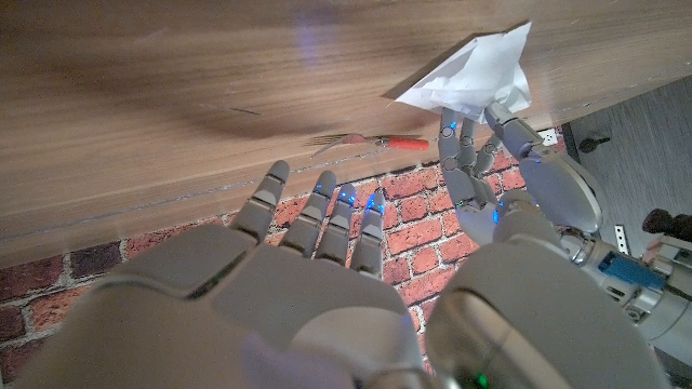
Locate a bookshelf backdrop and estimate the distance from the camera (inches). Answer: Not in frame
